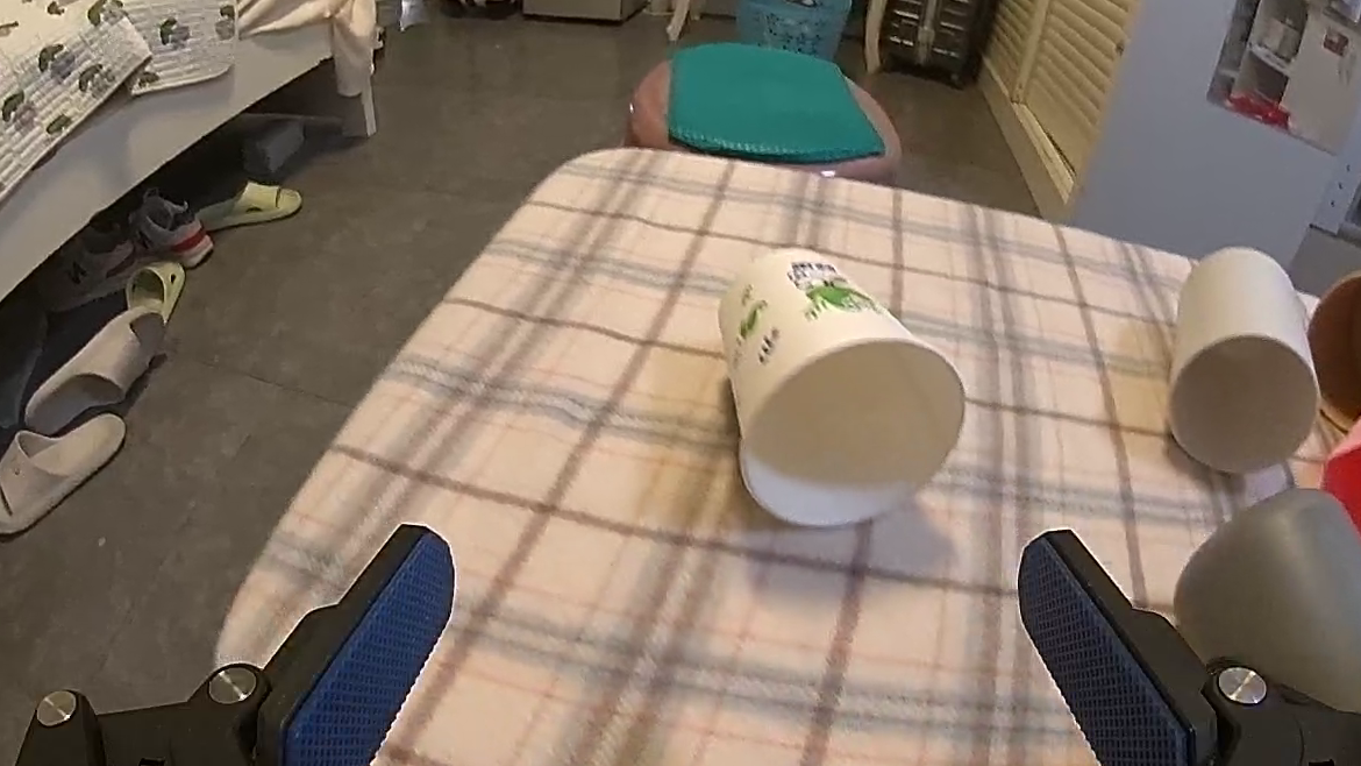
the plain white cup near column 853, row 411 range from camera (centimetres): 20
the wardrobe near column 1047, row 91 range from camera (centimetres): 171
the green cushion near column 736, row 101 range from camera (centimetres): 63
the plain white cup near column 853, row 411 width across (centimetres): 9
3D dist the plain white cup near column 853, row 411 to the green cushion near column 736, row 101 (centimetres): 49
